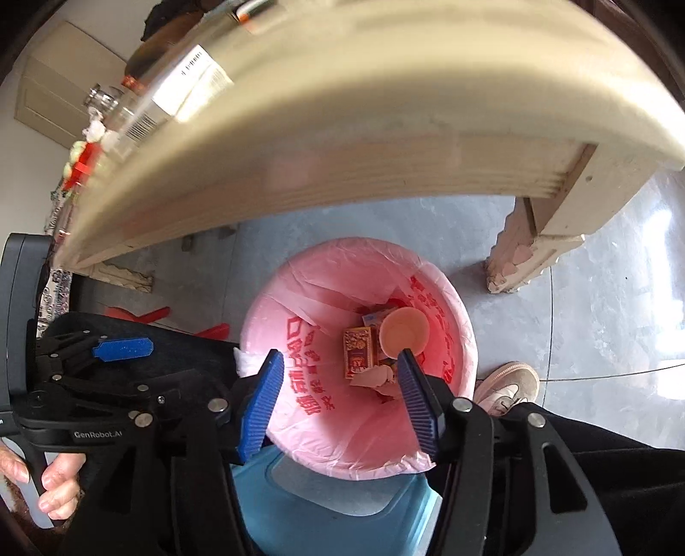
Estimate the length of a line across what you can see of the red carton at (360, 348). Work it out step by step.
Real span ≈ 7.5 cm
Endpoints: (359, 327), (362, 371)
Apparent span = sqrt((362 - 359)^2 + (371 - 327)^2) = 44 px
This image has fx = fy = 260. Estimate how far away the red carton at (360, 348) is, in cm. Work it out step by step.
Distance from the camera = focal length * real span / apparent span = 260 * 7.5 / 44 = 44.3 cm
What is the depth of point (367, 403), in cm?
42.6
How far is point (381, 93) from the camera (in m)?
0.07
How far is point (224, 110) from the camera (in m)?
0.10
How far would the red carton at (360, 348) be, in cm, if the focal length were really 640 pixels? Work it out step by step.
Distance from the camera = focal length * real span / apparent span = 640 * 7.5 / 44 = 109.1 cm
